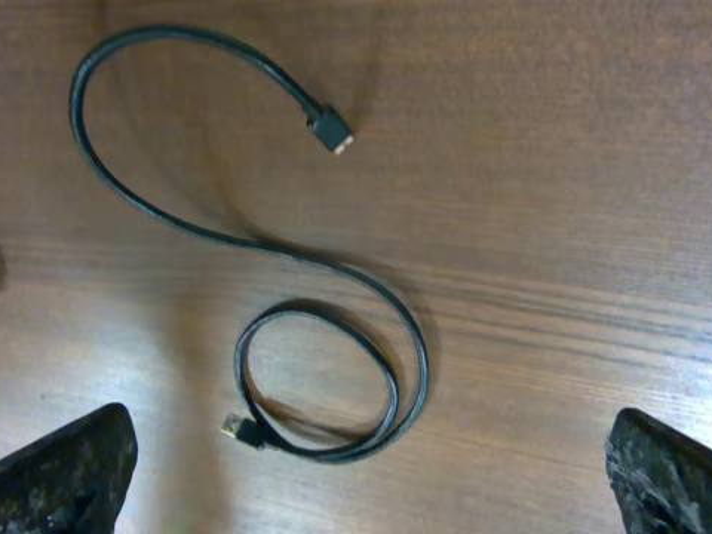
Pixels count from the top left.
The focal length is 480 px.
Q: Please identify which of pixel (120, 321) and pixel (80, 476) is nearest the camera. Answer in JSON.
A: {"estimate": "pixel (80, 476)"}
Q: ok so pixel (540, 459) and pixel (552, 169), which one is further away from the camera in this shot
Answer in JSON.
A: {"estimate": "pixel (540, 459)"}
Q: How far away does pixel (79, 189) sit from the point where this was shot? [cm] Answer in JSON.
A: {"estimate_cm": 32.5}
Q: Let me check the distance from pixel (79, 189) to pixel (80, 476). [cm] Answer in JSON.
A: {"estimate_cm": 29.5}
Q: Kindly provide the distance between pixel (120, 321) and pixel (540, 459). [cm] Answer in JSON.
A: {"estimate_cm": 29.4}
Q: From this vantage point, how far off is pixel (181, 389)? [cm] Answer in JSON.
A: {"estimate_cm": 35.2}
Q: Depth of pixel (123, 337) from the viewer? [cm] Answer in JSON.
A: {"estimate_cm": 35.6}
